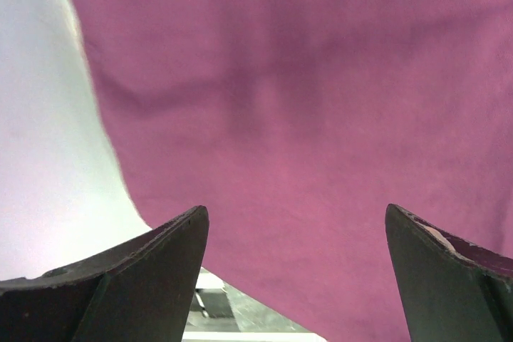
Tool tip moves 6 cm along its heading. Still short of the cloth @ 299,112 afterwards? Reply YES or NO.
YES
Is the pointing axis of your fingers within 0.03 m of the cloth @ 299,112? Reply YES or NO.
YES
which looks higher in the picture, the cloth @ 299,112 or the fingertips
the cloth @ 299,112
